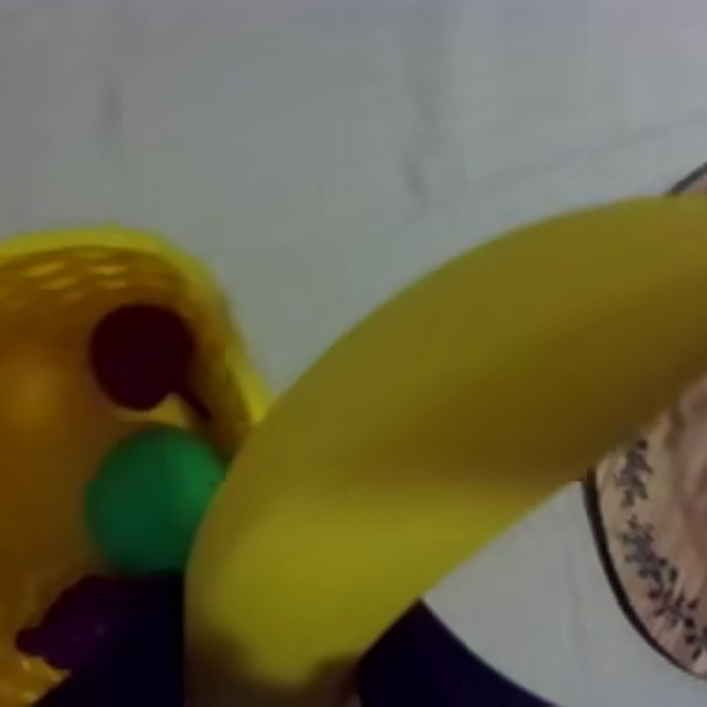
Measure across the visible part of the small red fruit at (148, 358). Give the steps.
Real span ≈ 4.8 cm
Edge pixels: (148, 305), (148, 408)
Apparent span = 408 - 305 = 103 px
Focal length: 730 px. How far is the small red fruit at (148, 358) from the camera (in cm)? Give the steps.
Depth = focal length × real span / apparent span = 730 × 4.8 / 103 = 34.0 cm
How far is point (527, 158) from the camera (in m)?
0.322
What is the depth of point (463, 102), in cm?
32.4
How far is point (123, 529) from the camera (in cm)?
31.1
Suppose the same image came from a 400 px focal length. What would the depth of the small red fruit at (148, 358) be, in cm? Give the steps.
Depth = focal length × real span / apparent span = 400 × 4.8 / 103 = 18.6 cm
